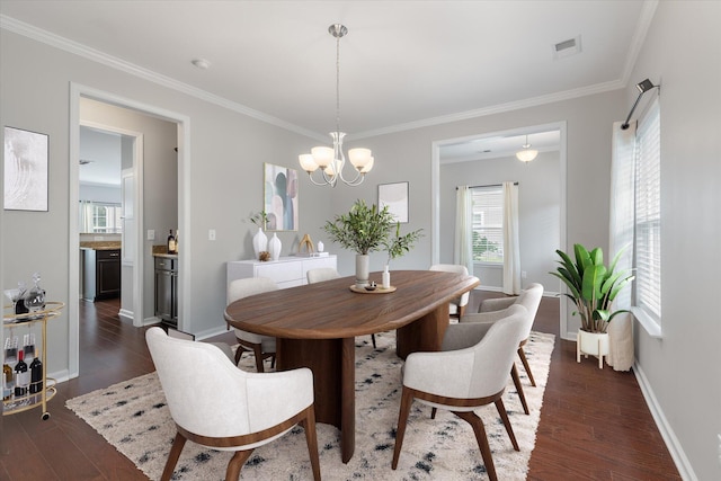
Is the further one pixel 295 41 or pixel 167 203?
pixel 167 203

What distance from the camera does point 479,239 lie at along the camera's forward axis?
6.92 metres

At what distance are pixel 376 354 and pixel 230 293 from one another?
1.46 m

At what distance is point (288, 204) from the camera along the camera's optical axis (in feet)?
15.8

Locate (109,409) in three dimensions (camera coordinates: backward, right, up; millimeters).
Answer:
(-2207, -1643, -1107)

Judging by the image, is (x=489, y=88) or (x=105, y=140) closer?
(x=489, y=88)

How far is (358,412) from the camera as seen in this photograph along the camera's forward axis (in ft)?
6.99

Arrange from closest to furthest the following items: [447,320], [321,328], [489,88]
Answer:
[321,328]
[447,320]
[489,88]

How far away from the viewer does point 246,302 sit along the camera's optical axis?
2000 mm

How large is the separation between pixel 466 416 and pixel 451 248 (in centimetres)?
581

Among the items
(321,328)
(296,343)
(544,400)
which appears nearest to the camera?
(321,328)

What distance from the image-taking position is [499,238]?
6.69m

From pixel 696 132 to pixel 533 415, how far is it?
1770 mm

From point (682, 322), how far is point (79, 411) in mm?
3594

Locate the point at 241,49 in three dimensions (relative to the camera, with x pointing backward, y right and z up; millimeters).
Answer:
(-2838, -1002, 1614)

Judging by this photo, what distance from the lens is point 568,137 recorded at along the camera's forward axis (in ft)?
12.3

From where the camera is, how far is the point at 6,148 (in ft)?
7.95

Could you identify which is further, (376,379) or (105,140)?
(105,140)

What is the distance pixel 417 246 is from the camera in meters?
4.82

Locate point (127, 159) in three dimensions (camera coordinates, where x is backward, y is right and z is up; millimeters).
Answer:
(-4715, -3257, 1136)

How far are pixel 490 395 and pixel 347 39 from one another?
270 centimetres

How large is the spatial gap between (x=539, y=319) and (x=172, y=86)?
5.17m

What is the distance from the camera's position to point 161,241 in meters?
4.53
